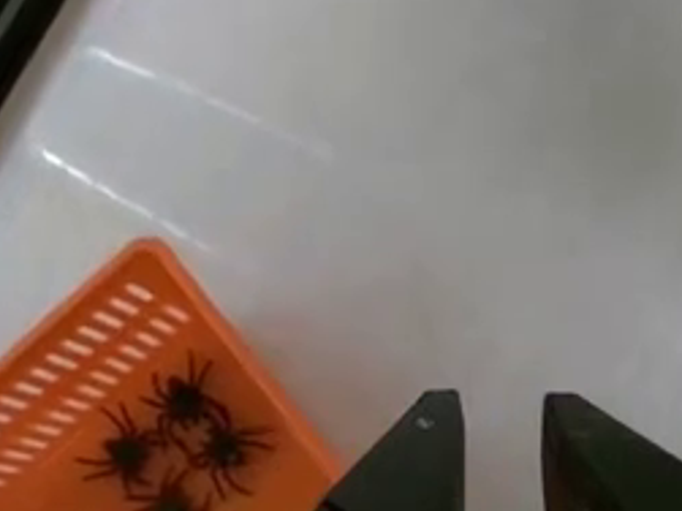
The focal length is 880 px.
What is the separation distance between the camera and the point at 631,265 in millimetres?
305

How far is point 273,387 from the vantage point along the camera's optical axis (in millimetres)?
269

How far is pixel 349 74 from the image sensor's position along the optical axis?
35.2cm

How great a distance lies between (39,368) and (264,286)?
0.278 ft

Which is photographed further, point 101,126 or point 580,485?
point 101,126

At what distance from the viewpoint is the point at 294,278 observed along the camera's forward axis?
0.337 m

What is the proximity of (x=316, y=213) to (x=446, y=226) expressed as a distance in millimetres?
51

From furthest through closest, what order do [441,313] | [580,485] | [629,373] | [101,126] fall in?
[101,126], [441,313], [629,373], [580,485]

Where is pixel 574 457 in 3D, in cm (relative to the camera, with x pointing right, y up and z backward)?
(2.3, -2.0, -8.5)

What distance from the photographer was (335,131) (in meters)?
0.348

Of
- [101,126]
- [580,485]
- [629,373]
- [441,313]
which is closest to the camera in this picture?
[580,485]

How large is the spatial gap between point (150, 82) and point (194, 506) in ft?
0.568

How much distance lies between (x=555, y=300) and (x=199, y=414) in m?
0.135

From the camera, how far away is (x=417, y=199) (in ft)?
1.089

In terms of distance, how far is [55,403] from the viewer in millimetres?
320

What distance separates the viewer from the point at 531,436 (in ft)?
0.984

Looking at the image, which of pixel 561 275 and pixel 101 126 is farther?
pixel 101 126

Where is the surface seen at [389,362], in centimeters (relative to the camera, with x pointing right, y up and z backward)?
(1.8, -3.9, -32.0)

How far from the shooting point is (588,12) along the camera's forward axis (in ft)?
1.090

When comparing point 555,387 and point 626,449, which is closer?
point 626,449

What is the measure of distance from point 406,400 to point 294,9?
0.167 m

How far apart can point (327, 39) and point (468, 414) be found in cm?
16.0

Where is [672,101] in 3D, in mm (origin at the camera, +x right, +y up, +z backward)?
(122, 56, -315)
